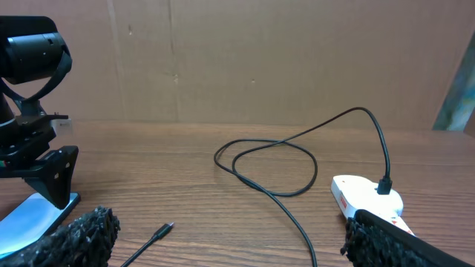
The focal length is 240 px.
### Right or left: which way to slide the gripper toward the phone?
left

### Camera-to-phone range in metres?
roughly 0.320 m

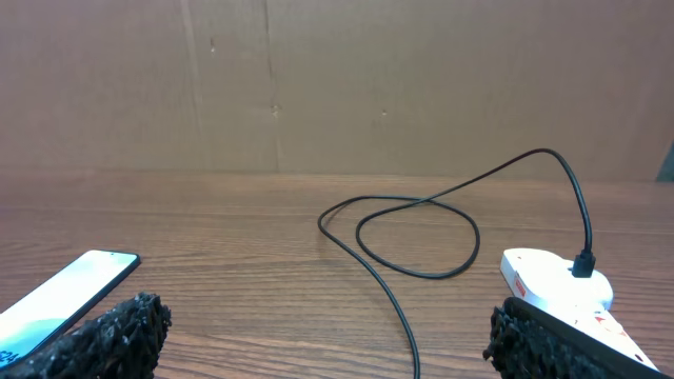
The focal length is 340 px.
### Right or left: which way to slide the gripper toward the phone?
left

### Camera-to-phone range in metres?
roughly 0.323 m

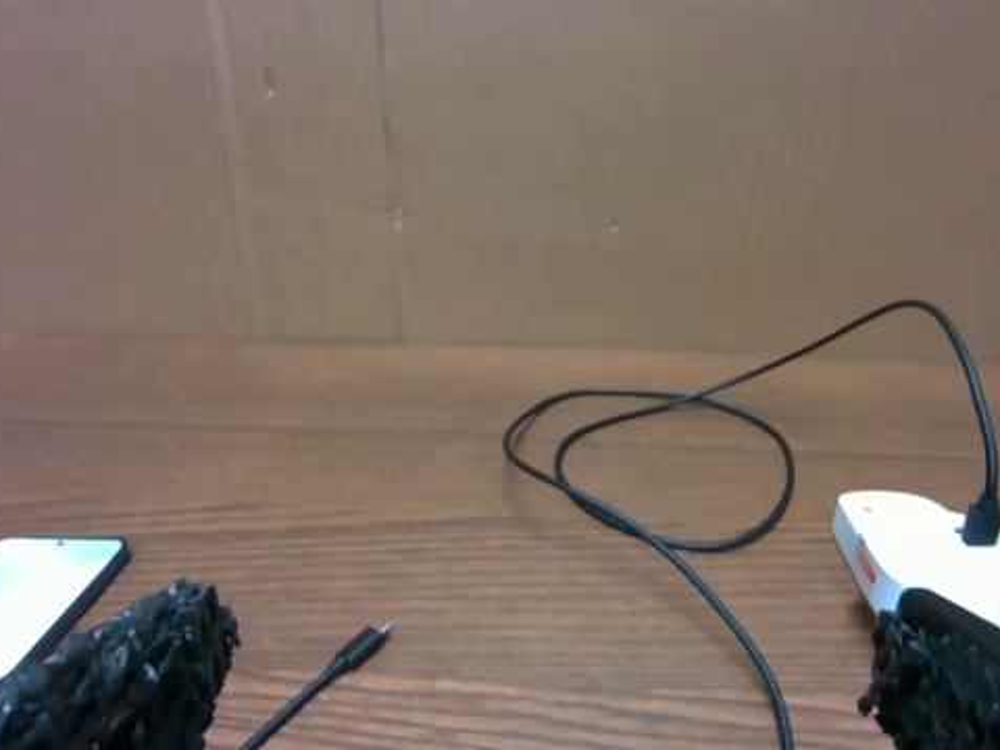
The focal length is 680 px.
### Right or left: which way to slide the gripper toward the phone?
left

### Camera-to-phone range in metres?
roughly 0.323 m

